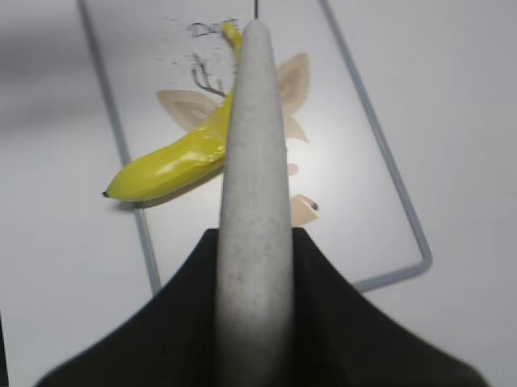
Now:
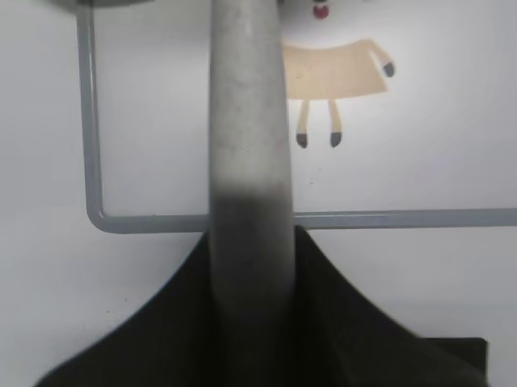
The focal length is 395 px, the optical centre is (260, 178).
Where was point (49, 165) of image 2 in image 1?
[126, 310]
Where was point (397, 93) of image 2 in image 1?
[323, 218]
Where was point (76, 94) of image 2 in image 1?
[138, 261]
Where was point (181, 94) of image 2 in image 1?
hidden
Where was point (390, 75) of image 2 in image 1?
[317, 210]
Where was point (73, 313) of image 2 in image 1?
out of view
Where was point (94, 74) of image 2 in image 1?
[149, 246]
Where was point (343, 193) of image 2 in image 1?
hidden
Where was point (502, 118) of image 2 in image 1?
[380, 219]
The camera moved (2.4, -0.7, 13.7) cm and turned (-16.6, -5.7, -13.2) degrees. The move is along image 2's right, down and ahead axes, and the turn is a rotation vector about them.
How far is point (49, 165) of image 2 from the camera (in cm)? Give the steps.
Match in image 1: (126, 310)
Lens distortion: small
Without the rotation = (126, 310) rotated by (16.6, 5.7, 13.2) degrees = (161, 163)
Shift in x = 161 − 49 = 112 px
Pixels from centre = 161 − 260 = -99 px
Depth = (focal length × move right − pixels from centre × move ahead) / shift = (395 × 2.4 − (-99) × 13.7) / 112 = (948 − (-1356.3)) / 112 = 2304.3 / 112 = 20.6 cm
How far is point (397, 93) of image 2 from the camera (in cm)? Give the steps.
Match in image 1: (323, 218)
Lens distortion: small
Without the rotation = (323, 218) rotated by (16.6, 5.7, 13.2) degrees = (367, 122)
Shift in x = 367 − 397 = -30 px
Pixels from centre = 367 − 260 = 107 px
Depth = (focal length × move right − pixels from centre × move ahead) / shift = (395 × 2.4 − 107 × 13.7) / (-30) = (948 − 1465.9) / (-30) = -517.9 / (-30) = 17.3 cm
